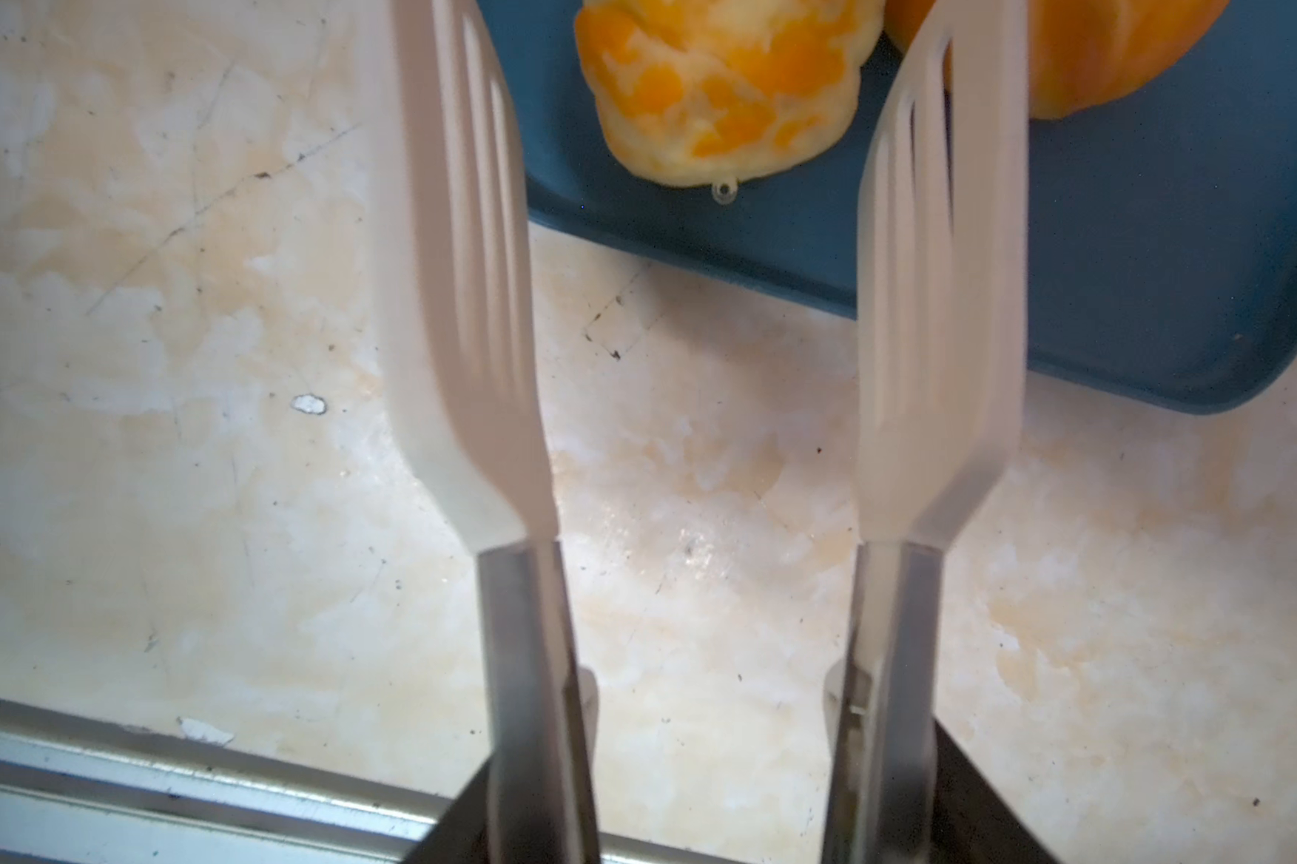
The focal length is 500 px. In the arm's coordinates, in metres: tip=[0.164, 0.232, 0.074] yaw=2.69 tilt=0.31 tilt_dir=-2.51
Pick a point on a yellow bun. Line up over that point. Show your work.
Yellow bun: at (720, 89)
Where the gripper would land: (681, 548)
Offset right in the picture: about 0.006 m
Offset up in the picture: about 0.110 m
Picture right, in the arm's axes = (cos(yaw), sin(yaw)) = (cos(2.69), sin(2.69)) = (-0.900, 0.436)
Picture up, in the arm's axes = (-sin(yaw), cos(yaw)) = (-0.436, -0.900)
Move = offset right * picture right + offset up * picture up = 0.006 * (-0.900, 0.436) + 0.110 * (-0.436, -0.900) = (-0.053, -0.096) m
New position = tip + move = (0.164, 0.232) + (-0.053, -0.096) = (0.111, 0.136) m
Length of the move = sqrt((-0.053)^2 + (-0.096)^2) = 0.110 m
Lined up before moving (within 0.02 m)? 0.110 >= 0.02, so no
